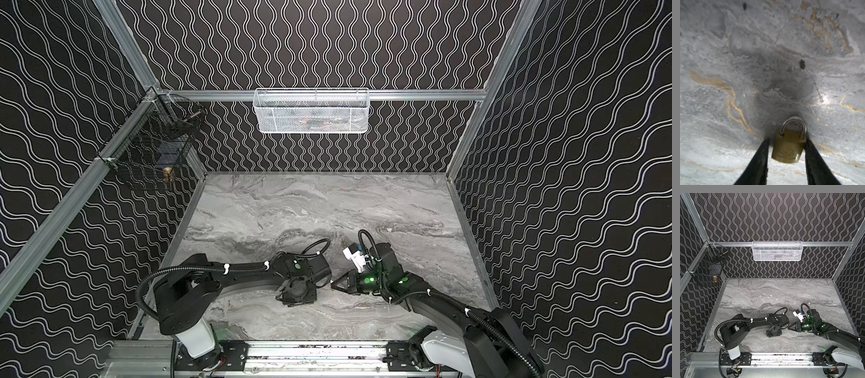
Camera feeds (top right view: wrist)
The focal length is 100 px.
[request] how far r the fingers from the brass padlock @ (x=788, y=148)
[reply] The fingertips are 0.5 in from the brass padlock @ (x=788, y=148).
